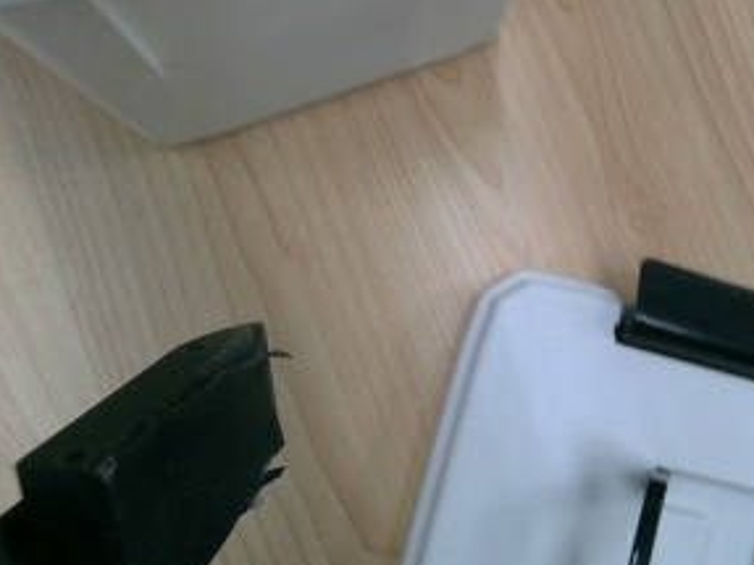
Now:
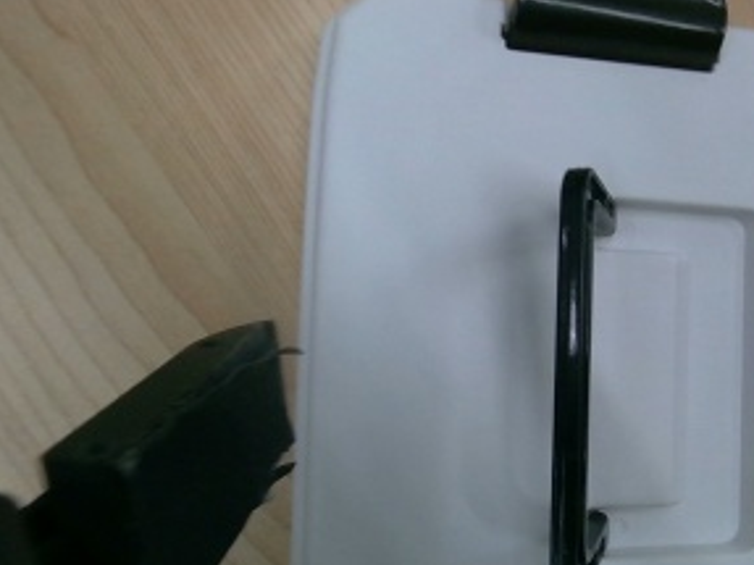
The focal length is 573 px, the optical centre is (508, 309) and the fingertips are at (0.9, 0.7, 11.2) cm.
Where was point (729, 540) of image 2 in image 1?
out of view
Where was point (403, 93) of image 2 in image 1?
[534, 366]
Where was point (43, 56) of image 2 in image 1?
[269, 266]
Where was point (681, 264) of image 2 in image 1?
[710, 526]
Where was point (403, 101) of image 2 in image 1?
[532, 372]
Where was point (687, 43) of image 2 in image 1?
[750, 360]
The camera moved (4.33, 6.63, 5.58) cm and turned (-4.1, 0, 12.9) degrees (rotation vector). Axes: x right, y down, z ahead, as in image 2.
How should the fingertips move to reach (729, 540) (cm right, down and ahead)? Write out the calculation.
Same point in image 1: out of view, so can't triangulate
Estimated depth ≈ 18.3 cm
Right of the camera = (x - centre x) · depth / focal length = (729 - 508) · 18.3 / 573 = 7.1 cm
Down from the camera = (y - centre y) · depth / focal length = (540 - 309) · 18.3 / 573 = 7.4 cm
Offset = (right, down, depth) - fingertips = (7.1, 7.4, 18.3) - (0.9, 0.7, 11.2) = (6.2, 6.7, 7.1) cm
Between the fingers? no
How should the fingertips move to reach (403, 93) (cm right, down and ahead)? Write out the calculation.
Same point in image 1: (534, 366)
Lens distortion: small
Without the rotation = (534, 366) rotated by (4.1, 0, -12.9) degrees = (541, 318)
Shift in y = 318 - 93 = 225 px
Pixels from centre = 318 - 309 = 9 px
Depth = (focal length · move down - pixels from centre · move ahead) / shift = (573 · 6.63 - 9 · 5.58) / 225 = (3798.99 - 50.22) / 225 = 3748.77 / 225 = 16.7 cm
Right of the camera = (x - centre x) · depth / focal length = (403 - 508) · 16.7 / 573 = -3.1 cm
Down from the camera = (y - centre y) · depth / focal length = (93 - 309) · 16.7 / 573 = -6.3 cm
Offset = (right, down, depth) - fingertips = (-3.1, -6.3, 16.7) - (0.9, 0.7, 11.2) = (-4.0, -7.0, 5.5) cm
Between the fingers? no
